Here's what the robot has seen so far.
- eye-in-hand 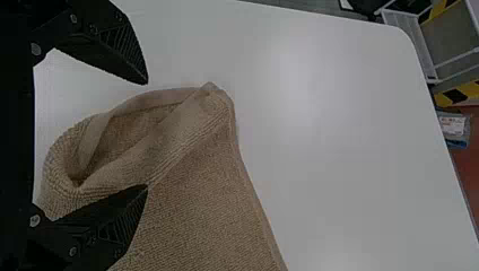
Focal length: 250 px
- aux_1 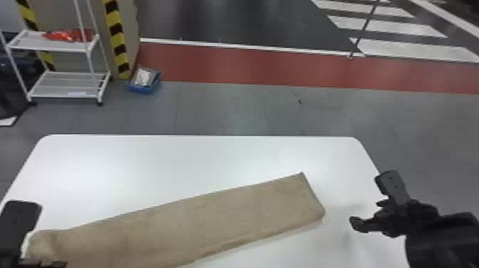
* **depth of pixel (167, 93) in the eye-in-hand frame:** 240 mm
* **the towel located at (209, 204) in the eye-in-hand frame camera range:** 227 mm
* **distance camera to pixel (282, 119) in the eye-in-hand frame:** 286 mm
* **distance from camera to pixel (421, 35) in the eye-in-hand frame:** 1826 mm
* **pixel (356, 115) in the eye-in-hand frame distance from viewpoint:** 330 mm
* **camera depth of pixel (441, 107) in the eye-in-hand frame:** 1813 mm
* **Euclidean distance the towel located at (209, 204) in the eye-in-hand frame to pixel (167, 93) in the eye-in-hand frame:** 113 mm
